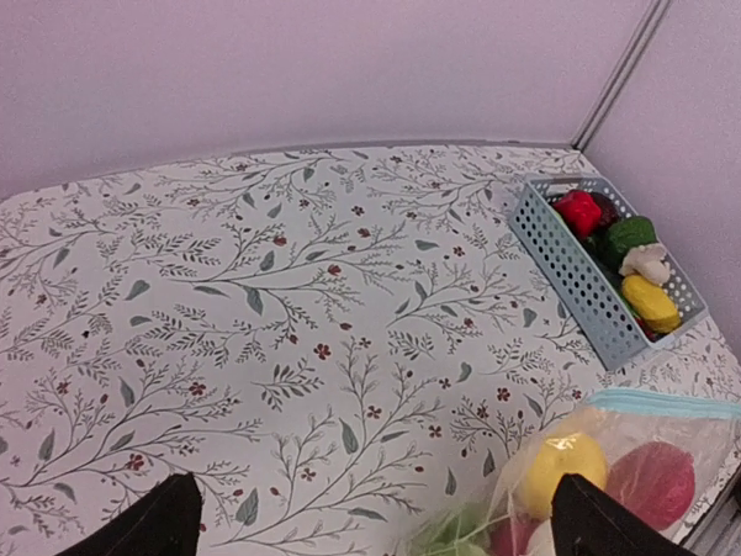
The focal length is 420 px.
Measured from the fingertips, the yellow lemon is 232 millimetres away.
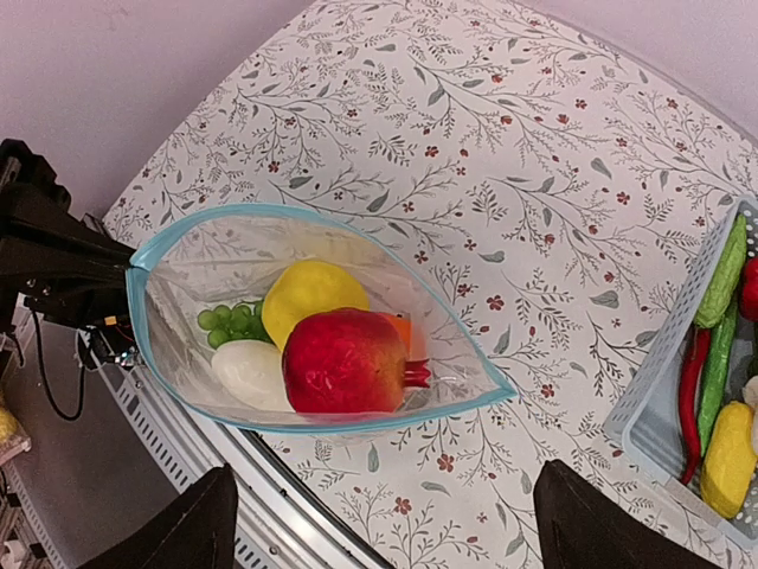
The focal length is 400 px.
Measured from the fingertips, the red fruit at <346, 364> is 108 millimetres away.
